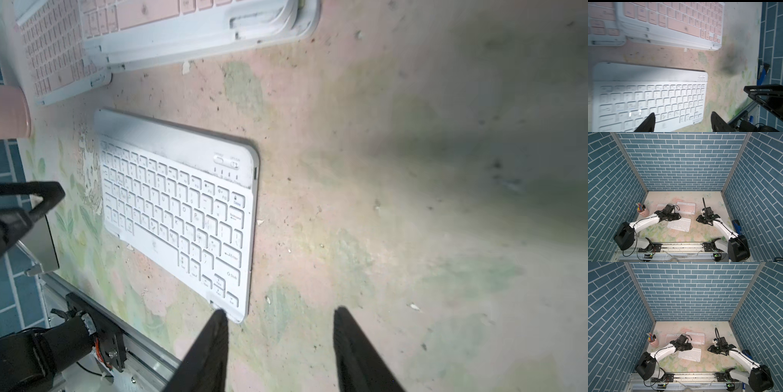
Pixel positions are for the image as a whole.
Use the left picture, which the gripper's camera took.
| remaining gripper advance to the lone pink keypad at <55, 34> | 32.3 cm |
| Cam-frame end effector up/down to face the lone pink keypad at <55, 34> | Up |
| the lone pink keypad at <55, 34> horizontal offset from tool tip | Left: 29.8 cm |
